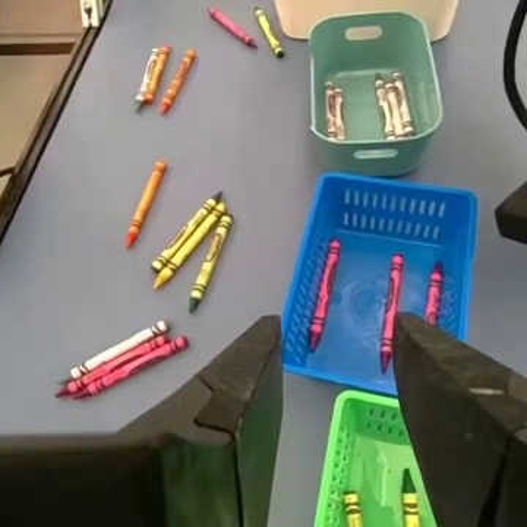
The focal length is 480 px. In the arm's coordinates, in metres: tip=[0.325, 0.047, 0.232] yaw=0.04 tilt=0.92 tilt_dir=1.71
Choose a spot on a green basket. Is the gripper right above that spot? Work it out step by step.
Green basket: at (369, 453)
Spot straight below the gripper: (347, 475)
Error right in the image ~ 0.015 m
Error up in the image ~ 0.014 m
Image right, in the arm's axes = (cos(yaw), sin(yaw)) = (cos(0.04), sin(0.04)) = (0.999, 0.040)
Image up, in the arm's axes = (-sin(yaw), cos(yaw)) = (-0.040, 0.999)
Move = error right * image right + error up * image up = 0.015 * (0.999, 0.040) + 0.014 * (-0.040, 0.999) = (0.014, 0.015) m
Target = tip + move = (0.325, 0.047) + (0.014, 0.015) = (0.339, 0.062) m
Length of the move = sqrt(0.014**2 + 0.015**2) = 0.021 m
Lined up (within 0.02 m)? 0.021 >= 0.02, so no
